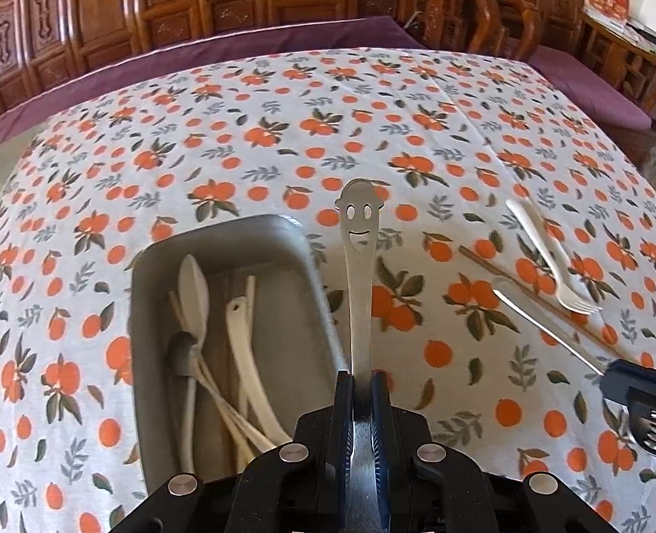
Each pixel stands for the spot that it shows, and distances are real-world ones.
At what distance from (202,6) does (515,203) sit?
116.0 cm

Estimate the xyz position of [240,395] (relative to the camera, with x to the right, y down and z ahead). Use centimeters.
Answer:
(-5.8, 8.3, 22.0)

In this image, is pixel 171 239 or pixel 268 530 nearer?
pixel 268 530

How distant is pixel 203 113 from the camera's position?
0.434m

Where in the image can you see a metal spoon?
(359,270)

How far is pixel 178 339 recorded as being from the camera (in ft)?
0.795

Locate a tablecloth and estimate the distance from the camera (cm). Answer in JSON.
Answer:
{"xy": [223, 141], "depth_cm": 39.1}

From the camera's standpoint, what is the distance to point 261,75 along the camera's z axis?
499mm

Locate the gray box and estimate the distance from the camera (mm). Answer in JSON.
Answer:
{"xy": [153, 282], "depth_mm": 239}

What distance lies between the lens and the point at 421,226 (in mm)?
312

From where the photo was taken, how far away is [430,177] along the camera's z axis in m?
0.352

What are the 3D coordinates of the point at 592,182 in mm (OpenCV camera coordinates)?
(342, -119, 371)

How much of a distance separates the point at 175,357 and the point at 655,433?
0.299m

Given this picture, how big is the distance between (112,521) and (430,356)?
260 mm

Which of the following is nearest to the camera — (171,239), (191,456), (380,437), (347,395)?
(380,437)

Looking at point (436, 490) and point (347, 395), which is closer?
point (436, 490)

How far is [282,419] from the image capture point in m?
0.215

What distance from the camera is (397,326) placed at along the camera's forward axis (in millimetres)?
255

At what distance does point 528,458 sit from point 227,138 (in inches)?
16.88

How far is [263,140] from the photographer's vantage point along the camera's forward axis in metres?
0.389
